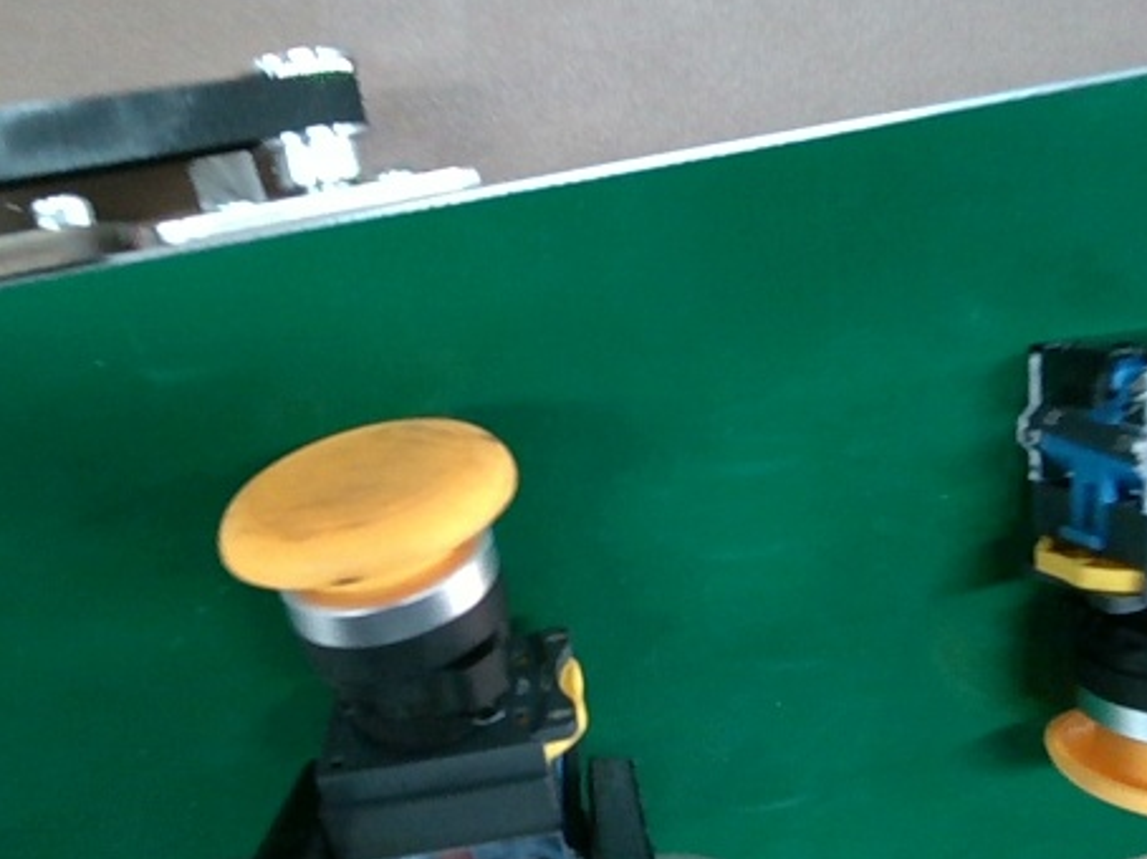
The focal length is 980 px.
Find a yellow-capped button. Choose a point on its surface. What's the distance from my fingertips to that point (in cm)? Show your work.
Where the fingertips would meet: at (469, 815), depth ≈ 16.4 cm
Yellow-capped button: at (395, 584), depth ≈ 12.3 cm
Ahead = object depth − fingertip depth = 12.3 − 16.4 = -4.1 cm
Right of the fingertips ≈ -0.7 cm
Down from the fingertips ≈ -4.5 cm
Total distance = √(ahead² + right² + down²) = √((-4.1)² + (-0.7)² + (-4.5)²) = 6.1 cm
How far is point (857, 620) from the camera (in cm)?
17.1
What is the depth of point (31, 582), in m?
0.15
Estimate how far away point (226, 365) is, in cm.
14.6
